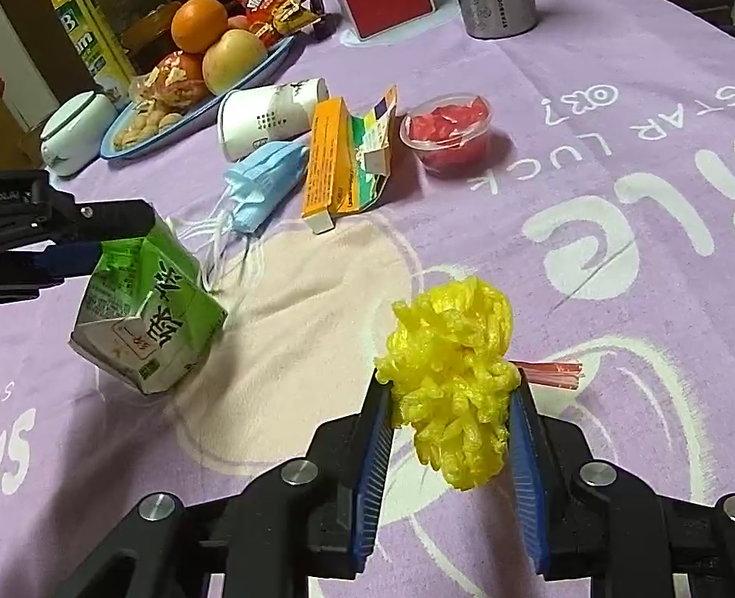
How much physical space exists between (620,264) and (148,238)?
231 millimetres

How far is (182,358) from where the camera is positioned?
24.3 cm

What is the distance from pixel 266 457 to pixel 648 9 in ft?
1.442

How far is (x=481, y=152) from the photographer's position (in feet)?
0.843

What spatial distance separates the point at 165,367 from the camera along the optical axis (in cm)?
23.7

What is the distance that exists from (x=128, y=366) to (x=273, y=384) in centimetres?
8.1

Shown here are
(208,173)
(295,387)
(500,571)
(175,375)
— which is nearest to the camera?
(500,571)

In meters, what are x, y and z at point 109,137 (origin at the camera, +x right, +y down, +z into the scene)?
(-0.366, -0.210, 0.565)

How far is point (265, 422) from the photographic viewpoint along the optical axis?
212 millimetres

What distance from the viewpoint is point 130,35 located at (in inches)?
66.61

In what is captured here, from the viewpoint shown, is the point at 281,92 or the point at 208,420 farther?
the point at 281,92

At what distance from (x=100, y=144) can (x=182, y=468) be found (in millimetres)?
568

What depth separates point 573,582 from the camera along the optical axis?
124 millimetres

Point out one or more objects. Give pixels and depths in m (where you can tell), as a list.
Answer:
- red strip [553, 372]: 0.153 m
- yellow plastic mesh wad [452, 370]
- carton [149, 309]: 0.224 m

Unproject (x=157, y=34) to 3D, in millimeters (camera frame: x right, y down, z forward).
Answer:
(-964, -1096, 1702)

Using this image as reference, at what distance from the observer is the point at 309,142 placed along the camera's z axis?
34.1 cm

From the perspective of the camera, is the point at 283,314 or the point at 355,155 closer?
the point at 283,314

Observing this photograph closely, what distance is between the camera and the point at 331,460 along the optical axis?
0.282 feet
